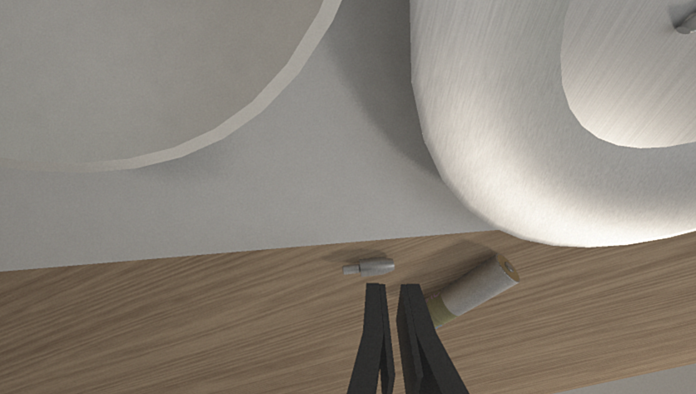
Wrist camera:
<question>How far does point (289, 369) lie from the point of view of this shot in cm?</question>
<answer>31.3 centimeters</answer>
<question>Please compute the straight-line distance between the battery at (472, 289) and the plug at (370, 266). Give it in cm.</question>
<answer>7.1 centimeters</answer>
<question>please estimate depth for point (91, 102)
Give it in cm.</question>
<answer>8.3 centimeters</answer>
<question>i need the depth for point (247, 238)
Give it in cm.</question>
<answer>17.2 centimeters</answer>
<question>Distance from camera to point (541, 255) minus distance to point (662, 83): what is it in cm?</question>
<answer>8.8 centimeters</answer>
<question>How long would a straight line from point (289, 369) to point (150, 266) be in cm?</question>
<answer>19.5 centimeters</answer>
